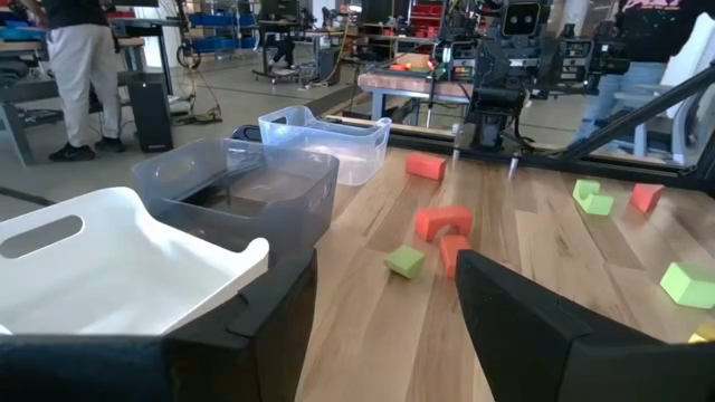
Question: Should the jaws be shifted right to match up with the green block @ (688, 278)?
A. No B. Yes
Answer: B. Yes

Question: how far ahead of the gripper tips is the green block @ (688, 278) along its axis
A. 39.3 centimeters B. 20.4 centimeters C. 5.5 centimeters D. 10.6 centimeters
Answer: B. 20.4 centimeters

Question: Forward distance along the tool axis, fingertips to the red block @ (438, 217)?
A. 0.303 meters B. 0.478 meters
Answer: A. 0.303 meters

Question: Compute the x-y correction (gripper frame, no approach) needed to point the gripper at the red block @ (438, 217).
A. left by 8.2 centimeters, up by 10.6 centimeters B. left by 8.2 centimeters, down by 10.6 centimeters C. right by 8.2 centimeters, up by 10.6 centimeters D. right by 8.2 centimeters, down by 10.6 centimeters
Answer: D. right by 8.2 centimeters, down by 10.6 centimeters

